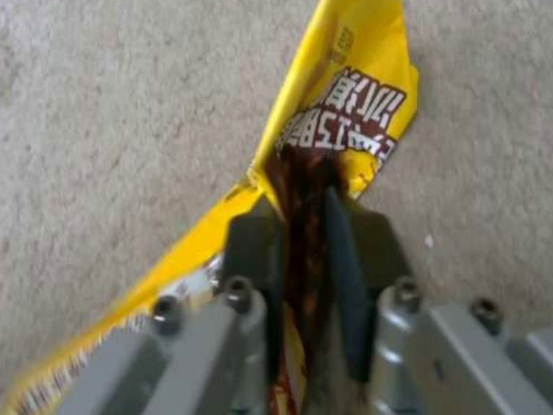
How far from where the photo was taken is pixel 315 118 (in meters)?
0.120

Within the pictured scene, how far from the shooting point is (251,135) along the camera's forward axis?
14.4 centimetres

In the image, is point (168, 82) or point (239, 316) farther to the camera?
point (168, 82)

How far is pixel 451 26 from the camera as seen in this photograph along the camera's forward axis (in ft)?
0.464

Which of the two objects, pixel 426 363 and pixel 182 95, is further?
pixel 182 95

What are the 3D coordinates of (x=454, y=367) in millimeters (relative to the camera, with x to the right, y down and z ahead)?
(34, 23, 67)

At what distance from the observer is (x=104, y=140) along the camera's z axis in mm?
164

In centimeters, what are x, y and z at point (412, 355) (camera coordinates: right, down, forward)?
(3.1, 2.5, 8.0)

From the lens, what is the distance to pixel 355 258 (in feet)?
0.303

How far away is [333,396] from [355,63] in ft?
0.274

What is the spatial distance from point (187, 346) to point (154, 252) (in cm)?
8.2

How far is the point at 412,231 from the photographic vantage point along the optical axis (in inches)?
4.92

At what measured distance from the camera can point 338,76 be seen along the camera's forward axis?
0.119 m

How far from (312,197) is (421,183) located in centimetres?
4.1

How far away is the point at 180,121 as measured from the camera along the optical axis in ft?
0.508

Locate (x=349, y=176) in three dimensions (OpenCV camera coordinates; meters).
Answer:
(0.025, -0.008, 0.123)

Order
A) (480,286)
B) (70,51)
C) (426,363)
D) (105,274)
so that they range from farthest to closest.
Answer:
(70,51), (105,274), (480,286), (426,363)

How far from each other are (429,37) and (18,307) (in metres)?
0.191

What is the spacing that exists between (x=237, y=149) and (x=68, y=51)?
0.110 metres

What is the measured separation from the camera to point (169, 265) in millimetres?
134

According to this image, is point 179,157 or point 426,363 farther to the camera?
point 179,157

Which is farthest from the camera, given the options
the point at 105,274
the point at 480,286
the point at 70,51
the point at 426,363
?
the point at 70,51

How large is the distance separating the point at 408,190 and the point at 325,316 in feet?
0.149
